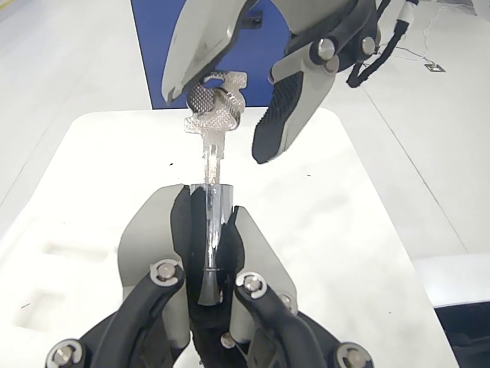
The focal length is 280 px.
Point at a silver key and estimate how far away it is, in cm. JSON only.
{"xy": [217, 109], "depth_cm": 11.1}
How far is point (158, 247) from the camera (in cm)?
9.4
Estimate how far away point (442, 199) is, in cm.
126.5
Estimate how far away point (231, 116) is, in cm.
11.2
